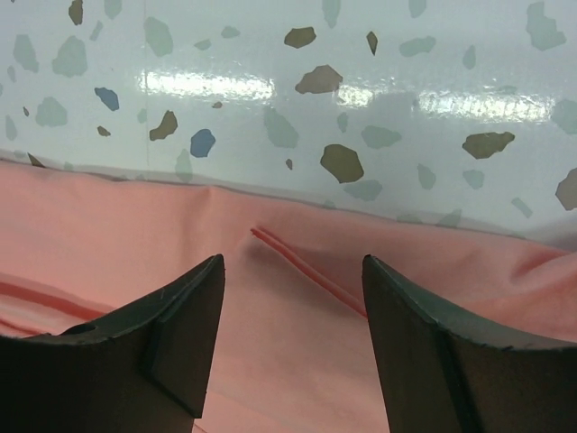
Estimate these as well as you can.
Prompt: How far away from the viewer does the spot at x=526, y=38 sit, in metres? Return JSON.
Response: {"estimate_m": 0.137}

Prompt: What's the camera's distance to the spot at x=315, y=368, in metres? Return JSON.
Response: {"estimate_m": 0.176}

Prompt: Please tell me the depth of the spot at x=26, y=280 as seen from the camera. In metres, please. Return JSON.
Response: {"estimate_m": 0.227}

